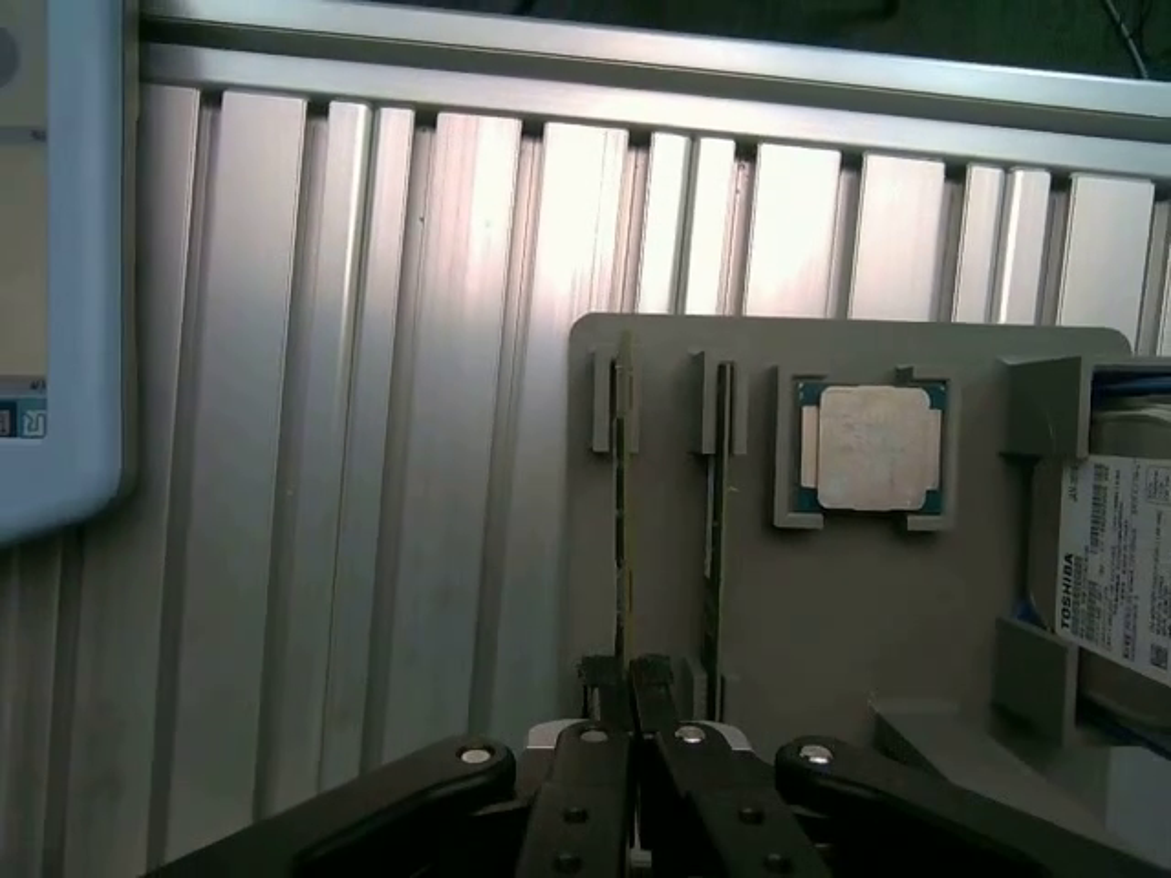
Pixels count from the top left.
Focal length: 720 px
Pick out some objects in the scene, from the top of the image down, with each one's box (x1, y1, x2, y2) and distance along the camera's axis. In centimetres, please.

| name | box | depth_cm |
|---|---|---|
| light blue monitor | [0, 0, 137, 545] | 23.3 |
| gray plastic tray | [562, 315, 1129, 752] | 26.3 |

